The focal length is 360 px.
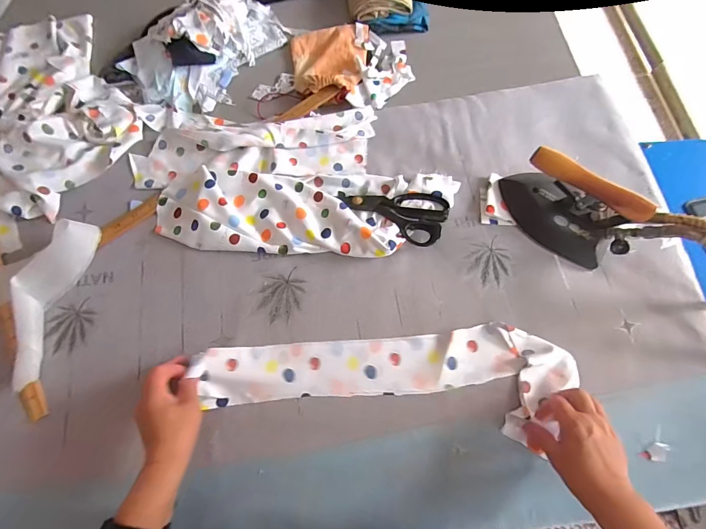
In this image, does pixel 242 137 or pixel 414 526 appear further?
pixel 242 137

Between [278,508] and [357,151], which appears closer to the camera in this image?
[278,508]

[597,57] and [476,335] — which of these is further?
[597,57]

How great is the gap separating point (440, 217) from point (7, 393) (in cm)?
73.0

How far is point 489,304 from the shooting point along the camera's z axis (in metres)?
0.570

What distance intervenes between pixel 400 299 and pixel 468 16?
2.067 ft

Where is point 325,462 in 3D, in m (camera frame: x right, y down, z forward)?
(-0.038, 0.277, 0.507)

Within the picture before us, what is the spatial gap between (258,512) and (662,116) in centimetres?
233.5

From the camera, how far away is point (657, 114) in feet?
5.881

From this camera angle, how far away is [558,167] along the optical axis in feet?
1.704

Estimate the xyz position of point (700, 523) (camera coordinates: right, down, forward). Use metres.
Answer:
(1.138, 0.849, 1.192)

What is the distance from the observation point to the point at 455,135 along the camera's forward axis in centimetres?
66.8

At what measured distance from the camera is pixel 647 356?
539mm

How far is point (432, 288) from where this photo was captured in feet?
1.904

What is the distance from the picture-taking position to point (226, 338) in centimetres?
56.8

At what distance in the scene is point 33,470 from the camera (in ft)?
1.666

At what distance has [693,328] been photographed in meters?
0.548

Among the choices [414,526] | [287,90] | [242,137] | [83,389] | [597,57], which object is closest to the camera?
[414,526]

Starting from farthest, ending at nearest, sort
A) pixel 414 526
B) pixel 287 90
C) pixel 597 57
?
1. pixel 597 57
2. pixel 287 90
3. pixel 414 526

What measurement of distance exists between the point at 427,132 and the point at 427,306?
1.068 ft

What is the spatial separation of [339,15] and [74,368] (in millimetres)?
878

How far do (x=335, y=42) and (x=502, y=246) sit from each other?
530 millimetres

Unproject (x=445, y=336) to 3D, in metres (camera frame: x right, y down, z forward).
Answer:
(0.140, 0.110, 0.553)
